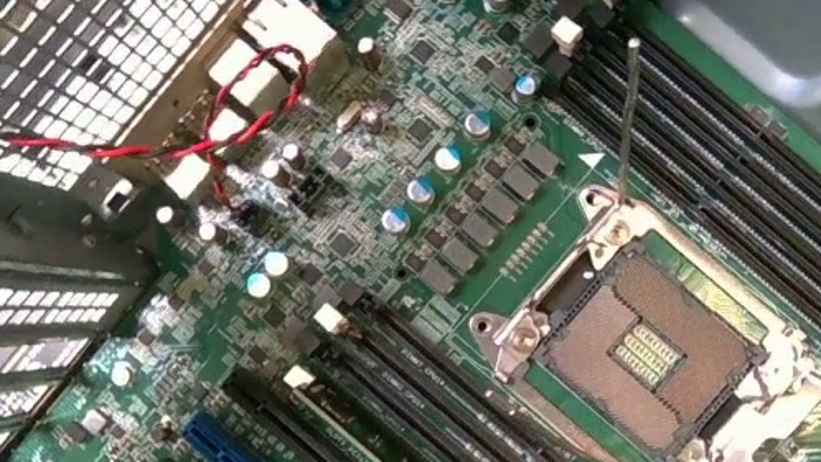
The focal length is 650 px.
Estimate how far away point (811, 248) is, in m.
0.214
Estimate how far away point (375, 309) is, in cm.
20.6
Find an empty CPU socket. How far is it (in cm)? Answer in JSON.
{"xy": [652, 344], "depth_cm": 21.6}
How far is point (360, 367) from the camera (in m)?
0.215
